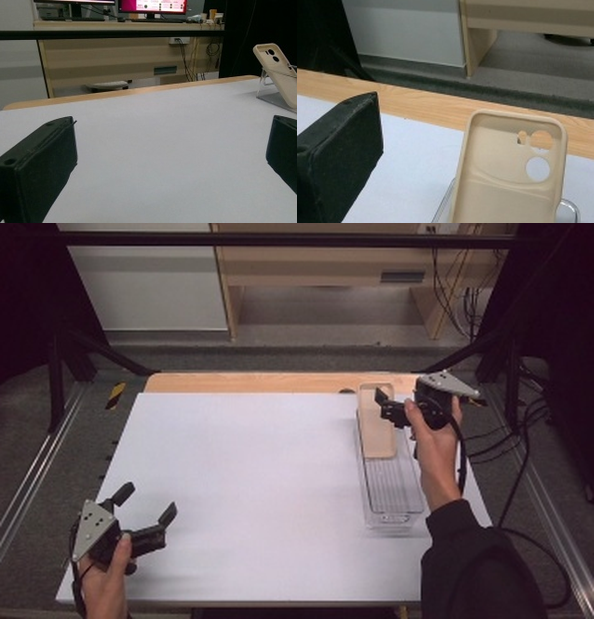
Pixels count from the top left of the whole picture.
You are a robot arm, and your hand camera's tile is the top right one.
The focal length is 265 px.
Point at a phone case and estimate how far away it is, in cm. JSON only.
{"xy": [510, 183], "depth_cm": 20.6}
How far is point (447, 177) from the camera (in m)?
0.307
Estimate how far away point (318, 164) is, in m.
0.061
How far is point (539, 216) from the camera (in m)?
0.194
